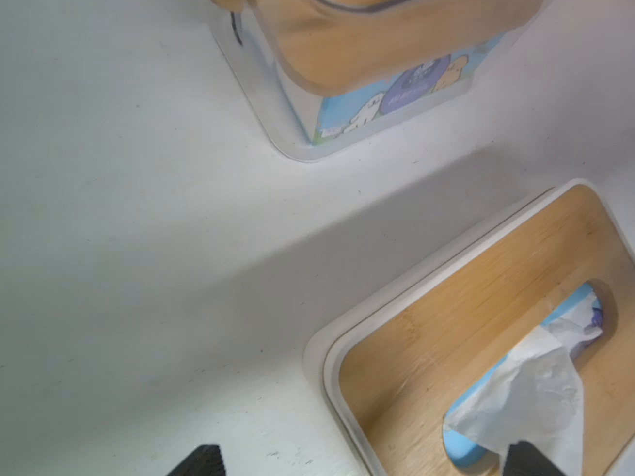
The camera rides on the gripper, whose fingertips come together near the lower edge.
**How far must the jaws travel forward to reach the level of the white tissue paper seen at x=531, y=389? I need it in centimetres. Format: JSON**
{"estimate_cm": 4.6}

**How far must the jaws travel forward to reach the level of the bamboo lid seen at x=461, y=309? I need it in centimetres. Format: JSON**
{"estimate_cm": 5.7}

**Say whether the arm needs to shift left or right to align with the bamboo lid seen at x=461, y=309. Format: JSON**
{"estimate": "right"}

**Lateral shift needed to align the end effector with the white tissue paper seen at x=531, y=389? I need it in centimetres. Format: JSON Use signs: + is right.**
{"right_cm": 7.4}

